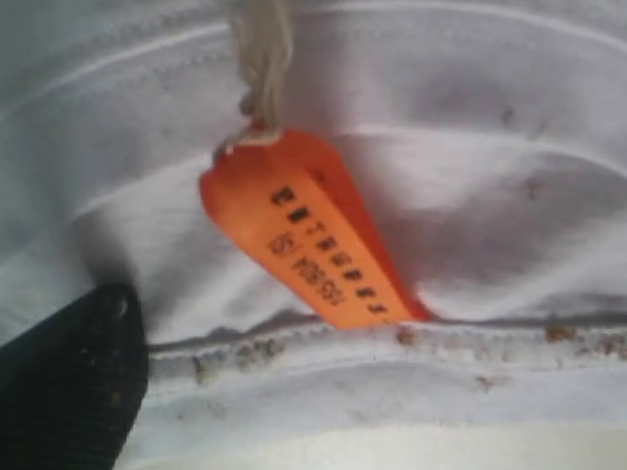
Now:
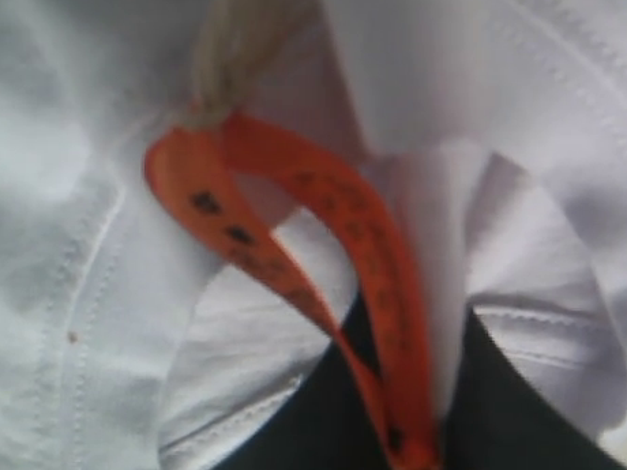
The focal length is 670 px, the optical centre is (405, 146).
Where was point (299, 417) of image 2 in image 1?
on the gripper
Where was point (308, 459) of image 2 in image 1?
on the gripper
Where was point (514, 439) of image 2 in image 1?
on the gripper
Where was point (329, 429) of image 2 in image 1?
on the gripper
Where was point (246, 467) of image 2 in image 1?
on the gripper
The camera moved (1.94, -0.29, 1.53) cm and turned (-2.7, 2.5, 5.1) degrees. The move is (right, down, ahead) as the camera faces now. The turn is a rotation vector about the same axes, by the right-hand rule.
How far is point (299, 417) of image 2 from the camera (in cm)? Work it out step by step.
In image 1: it moves with the camera, so can't triangulate
Estimated depth ≈ 7.6 cm
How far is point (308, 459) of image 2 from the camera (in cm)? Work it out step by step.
In image 1: it moves with the camera, so can't triangulate
Estimated depth ≈ 6.7 cm
